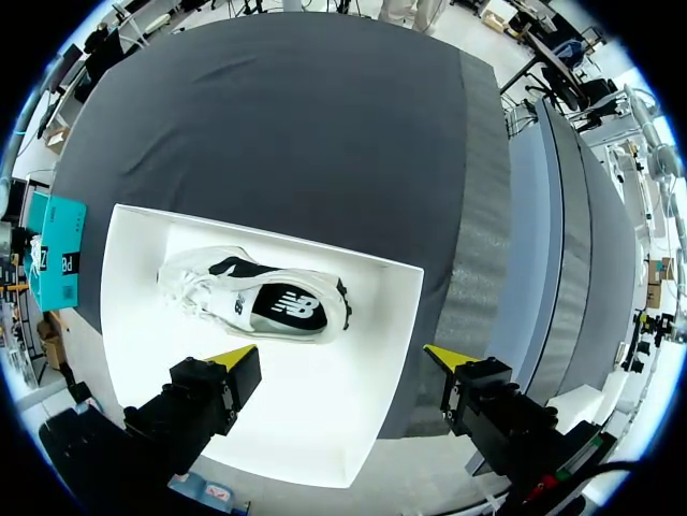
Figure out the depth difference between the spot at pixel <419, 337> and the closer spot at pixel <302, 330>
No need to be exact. The gap is 7 centimetres.
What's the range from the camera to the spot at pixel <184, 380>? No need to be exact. 6 centimetres.
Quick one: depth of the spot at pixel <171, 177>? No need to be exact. Roughly 31 centimetres.
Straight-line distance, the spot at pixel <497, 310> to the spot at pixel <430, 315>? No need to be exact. My estimate is 15 centimetres.
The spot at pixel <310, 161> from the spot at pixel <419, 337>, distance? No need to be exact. Roughly 33 centimetres.
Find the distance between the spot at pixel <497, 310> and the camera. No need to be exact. It's 36 centimetres away.
